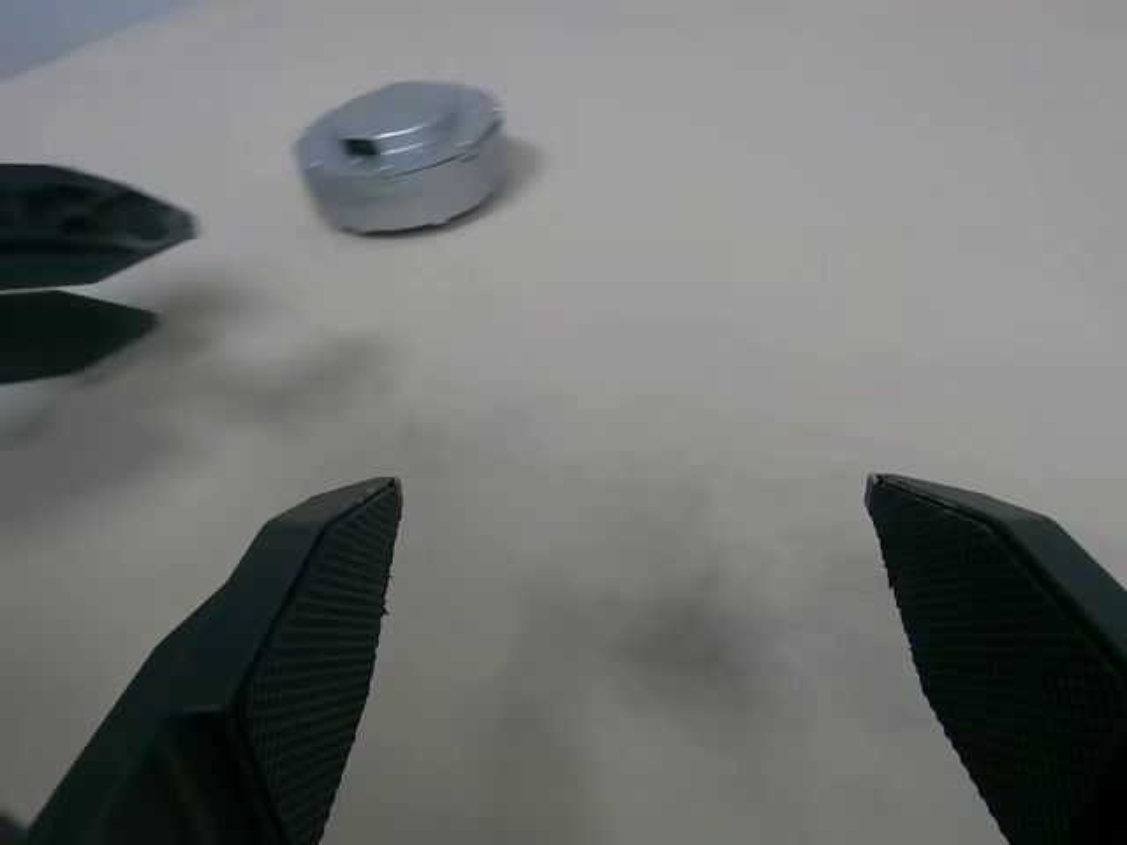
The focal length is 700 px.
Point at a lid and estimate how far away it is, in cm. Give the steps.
Position in the image: (402, 155)
Edge pixels: (302, 174), (505, 140)
Apparent span = √((505 − 302)² + (174 − 140)²) = 206 px
Actual span ≈ 8.5 cm
Depth = focal length × actual span ÷ apparent span = 700 × 8.5 ÷ 206 = 28.9 cm
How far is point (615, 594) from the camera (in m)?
0.159
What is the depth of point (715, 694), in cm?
13.6
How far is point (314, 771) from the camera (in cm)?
6.9
